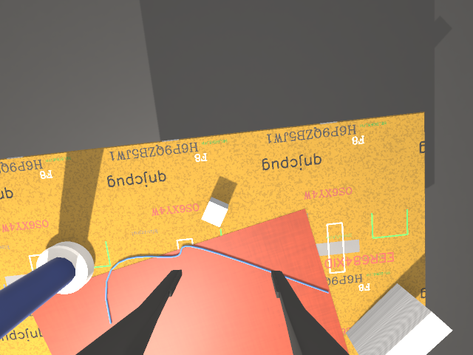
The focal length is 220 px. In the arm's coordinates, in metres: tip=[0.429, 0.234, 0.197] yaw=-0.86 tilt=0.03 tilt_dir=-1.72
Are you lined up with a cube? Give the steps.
Cube: at (215, 211)
Going straight down, the gripper lands at: (232, 198)
Offset right in the image ≈ -0.027 m
Offset up in the image ≈ -0.015 m
Image right, in the arm's axes = (cos(yaw), sin(yaw)) = (cos(-0.86), sin(-0.86)) = (0.652, -0.758)
Image up, in the arm's axes = (-sin(yaw), cos(yaw)) = (0.758, 0.652)
Move = offset right · image right + offset up · image up = -0.027 · (0.652, -0.758) + (-0.015) · (0.758, 0.652) = (-0.029, 0.011) m
Goal = tip + move = (0.429, 0.234) + (-0.029, 0.011) = (0.400, 0.245) m
Distance to move = √((-0.029)² + 0.011²) = 0.031 m
Lined up (within 0.02 m)? 0.031 ≥ 0.02, so no
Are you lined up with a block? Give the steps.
Block: at (397, 327)
Going straight down, the gripper lands at: (232, 198)
Offset right in the image ≈ 0.269 m
Offset up in the image ≈ -0.201 m
Image right, in the arm's axes = (cos(yaw), sin(yaw)) = (cos(-0.86), sin(-0.86)) = (0.652, -0.758)
Image up, in the arm's axes = (-sin(yaw), cos(yaw)) = (0.758, 0.652)
Move = offset right · image right + offset up · image up = 0.269 · (0.652, -0.758) + (-0.201) · (0.758, 0.652) = (0.023, -0.335) m
Goal = tip + move = (0.429, 0.234) + (0.023, -0.335) = (0.452, -0.101) m
Distance to move = √(0.023² + (-0.335)²) = 0.336 m
Lined up (within 0.02 m)? 0.336 ≥ 0.02, so no
